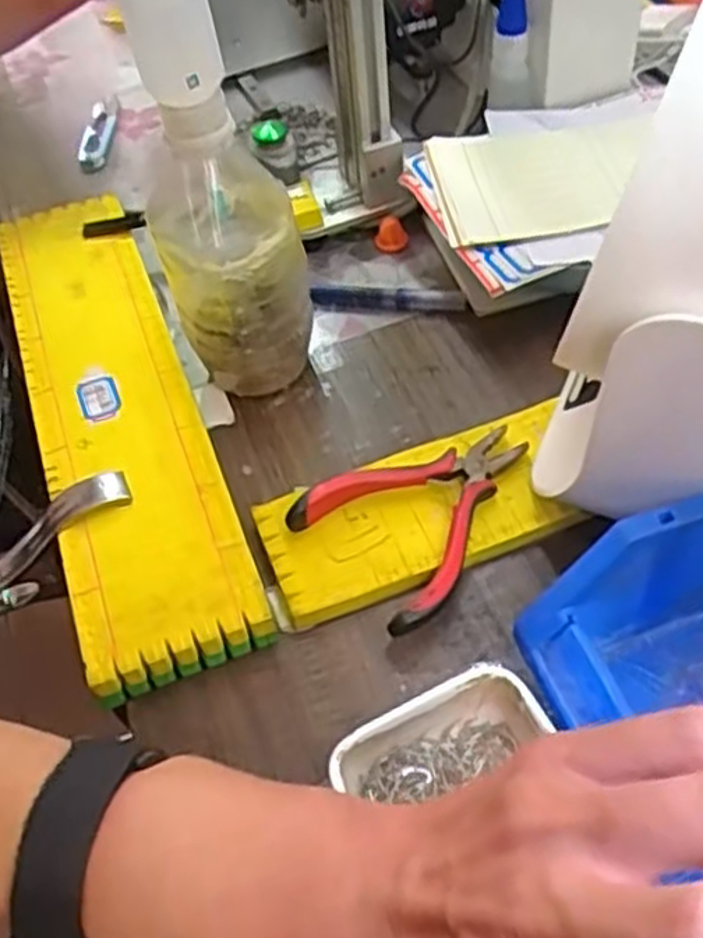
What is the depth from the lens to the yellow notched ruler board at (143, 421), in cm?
48.7
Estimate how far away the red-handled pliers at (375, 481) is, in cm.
41.7
